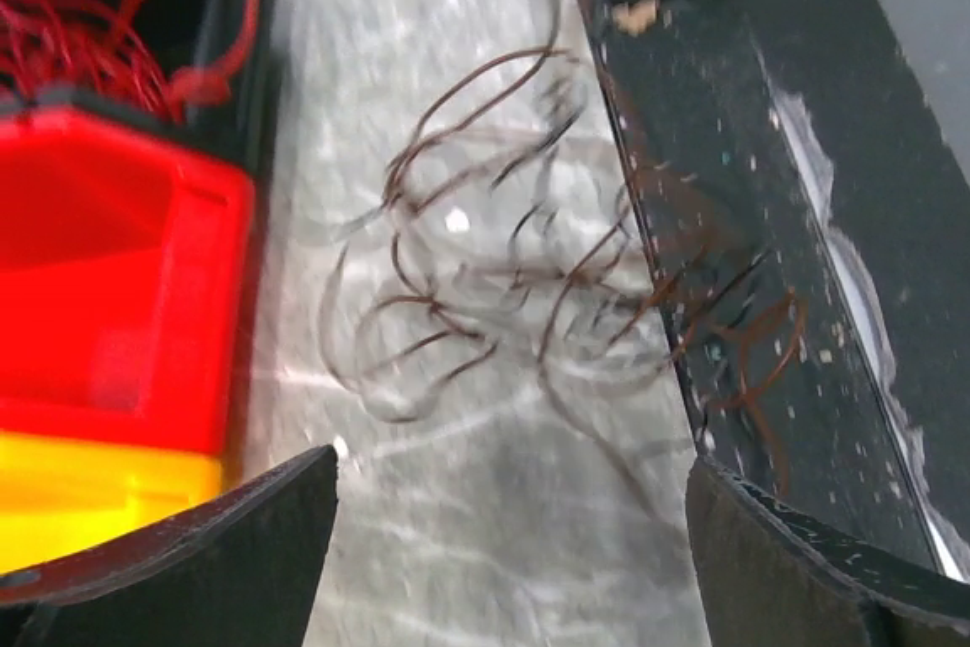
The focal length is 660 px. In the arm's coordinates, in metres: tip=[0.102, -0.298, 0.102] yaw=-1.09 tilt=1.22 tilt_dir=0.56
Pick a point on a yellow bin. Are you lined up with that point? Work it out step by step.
Yellow bin: pixel (73, 496)
Going straight down, the gripper lands at: (576, 524)
Offset right in the picture ≈ -0.193 m
Offset up in the picture ≈ 0.009 m
Picture right, in the arm's axes = (cos(yaw), sin(yaw)) = (cos(-1.09), sin(-1.09)) = (0.462, -0.887)
Picture up, in the arm's axes = (-sin(yaw), cos(yaw)) = (0.887, 0.462)
Move = offset right · picture right + offset up · picture up = -0.193 · (0.462, -0.887) + 0.009 · (0.887, 0.462) = (-0.081, 0.175) m
New position = tip + move = (0.102, -0.298) + (-0.081, 0.175) = (0.021, -0.123) m
Distance to move = √((-0.081)² + 0.175²) = 0.193 m
Lined up (within 0.02 m)? 0.193 ≥ 0.02, so no
